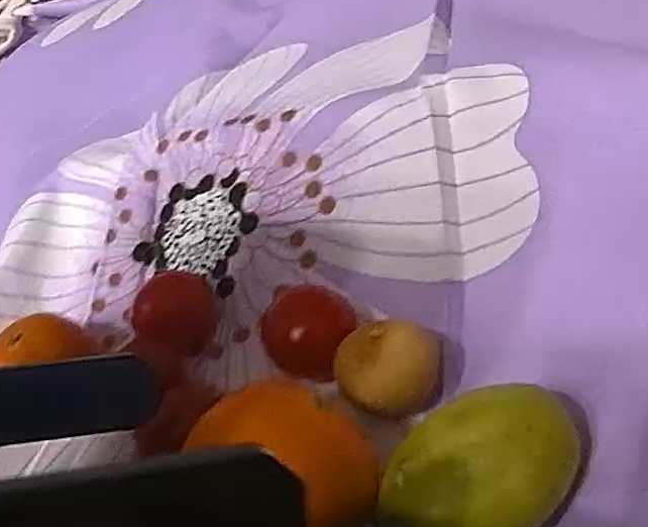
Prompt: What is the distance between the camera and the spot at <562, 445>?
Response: 123 mm.

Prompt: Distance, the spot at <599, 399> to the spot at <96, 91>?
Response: 369 mm.

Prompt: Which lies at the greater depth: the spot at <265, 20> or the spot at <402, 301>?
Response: The spot at <265, 20>.

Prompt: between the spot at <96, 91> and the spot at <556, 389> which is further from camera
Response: The spot at <96, 91>.

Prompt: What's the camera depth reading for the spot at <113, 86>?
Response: 386 mm.

